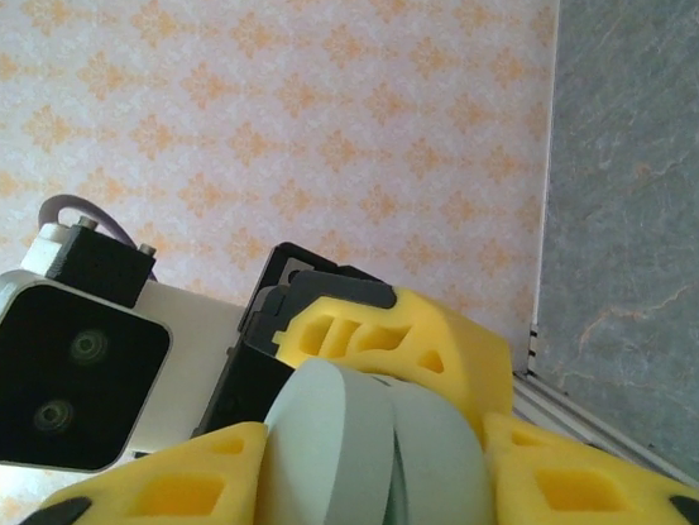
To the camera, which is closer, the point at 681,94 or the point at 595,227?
the point at 681,94

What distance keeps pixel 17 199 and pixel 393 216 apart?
1.609 feet

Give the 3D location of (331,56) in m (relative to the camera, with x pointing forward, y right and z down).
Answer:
(0.681, -0.024, -0.286)

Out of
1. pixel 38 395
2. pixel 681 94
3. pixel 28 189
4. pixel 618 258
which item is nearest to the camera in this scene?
pixel 38 395

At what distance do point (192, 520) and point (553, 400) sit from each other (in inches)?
26.34

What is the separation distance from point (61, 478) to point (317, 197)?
51.3 cm

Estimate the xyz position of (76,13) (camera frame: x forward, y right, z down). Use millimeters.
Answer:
(625, -340, -311)

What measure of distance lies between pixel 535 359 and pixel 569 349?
89 mm

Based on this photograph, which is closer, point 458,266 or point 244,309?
point 244,309

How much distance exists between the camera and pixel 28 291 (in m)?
0.12

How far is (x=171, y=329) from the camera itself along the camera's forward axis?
15.3 centimetres

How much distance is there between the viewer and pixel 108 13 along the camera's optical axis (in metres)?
0.63

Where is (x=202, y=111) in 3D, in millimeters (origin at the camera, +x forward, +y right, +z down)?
(662, -194, -200)

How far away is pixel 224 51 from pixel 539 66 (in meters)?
0.46

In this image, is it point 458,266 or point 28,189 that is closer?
point 28,189

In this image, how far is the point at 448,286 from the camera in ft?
2.45

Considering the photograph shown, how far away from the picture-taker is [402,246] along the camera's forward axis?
0.73 m

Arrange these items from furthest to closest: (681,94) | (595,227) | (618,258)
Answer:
(595,227) → (618,258) → (681,94)

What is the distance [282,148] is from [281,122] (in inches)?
1.42

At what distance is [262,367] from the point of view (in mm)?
152

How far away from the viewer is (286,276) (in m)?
0.17

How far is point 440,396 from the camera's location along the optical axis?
3.63 inches

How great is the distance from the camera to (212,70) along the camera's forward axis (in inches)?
25.91
